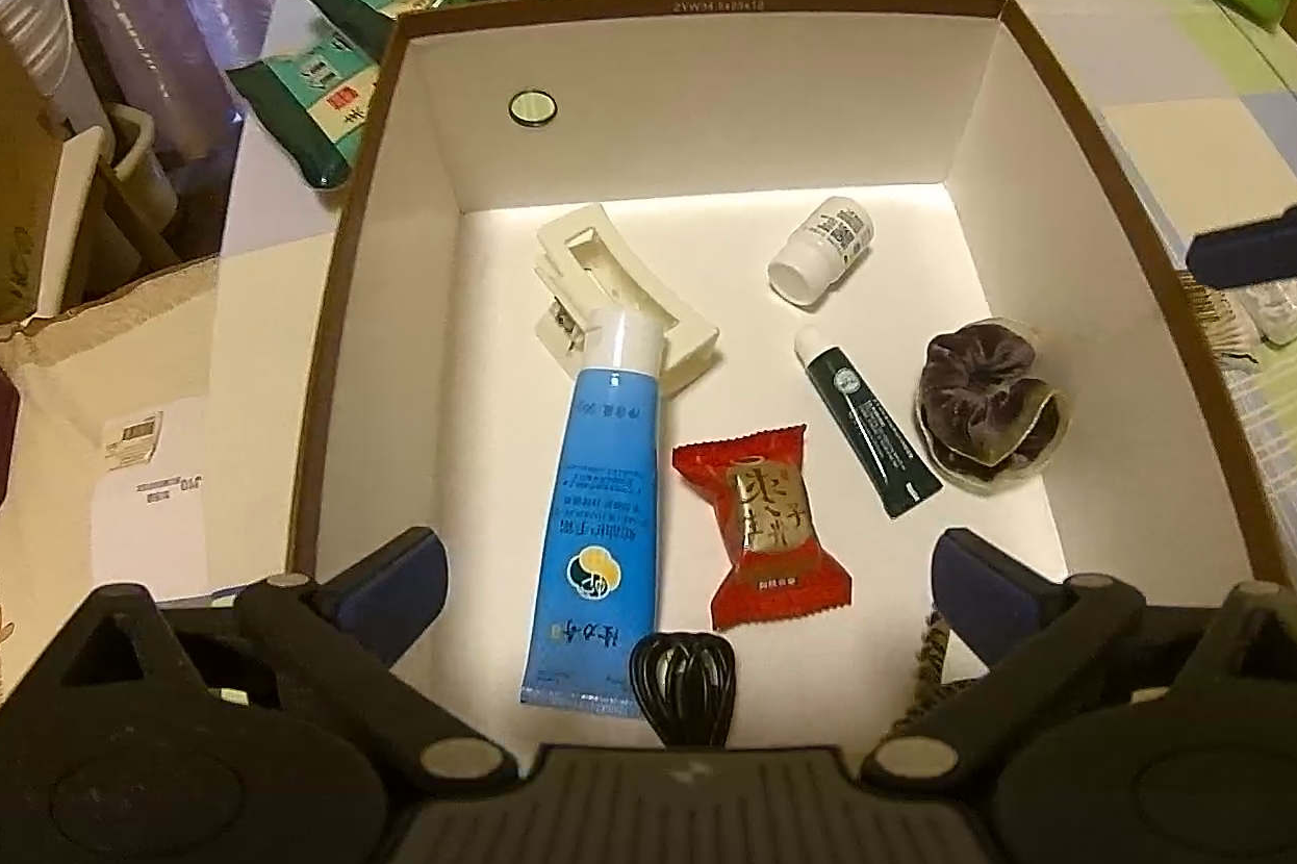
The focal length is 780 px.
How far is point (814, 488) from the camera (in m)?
0.287
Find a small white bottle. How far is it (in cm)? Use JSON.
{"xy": [829, 242], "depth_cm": 31.5}
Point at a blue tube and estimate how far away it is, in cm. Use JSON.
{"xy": [598, 580], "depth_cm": 25.0}
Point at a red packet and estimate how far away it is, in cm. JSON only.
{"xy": [783, 576], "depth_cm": 25.1}
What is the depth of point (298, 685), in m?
0.072
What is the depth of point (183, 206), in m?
1.308
